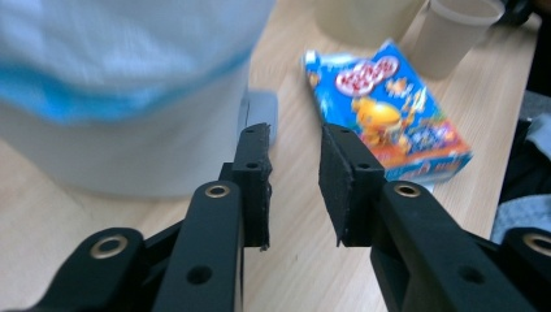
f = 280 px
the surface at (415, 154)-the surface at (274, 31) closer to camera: the surface at (415, 154)
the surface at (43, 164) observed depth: 21 cm
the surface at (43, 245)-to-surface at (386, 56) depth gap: 11 cm
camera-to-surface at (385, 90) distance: 30 cm
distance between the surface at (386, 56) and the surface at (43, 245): 37 cm
